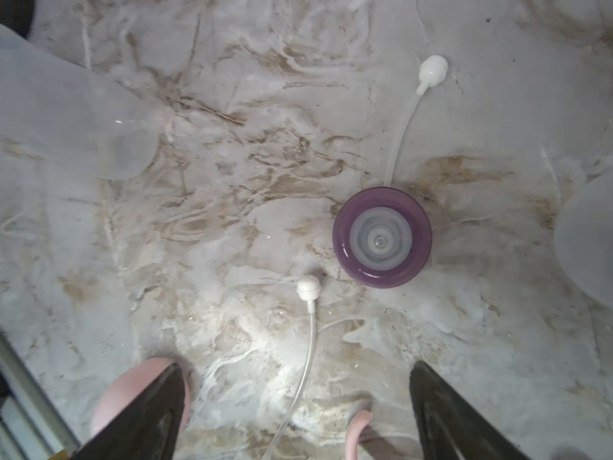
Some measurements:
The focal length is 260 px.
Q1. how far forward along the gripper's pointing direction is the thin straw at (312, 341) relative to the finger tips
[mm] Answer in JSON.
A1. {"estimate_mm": 84}

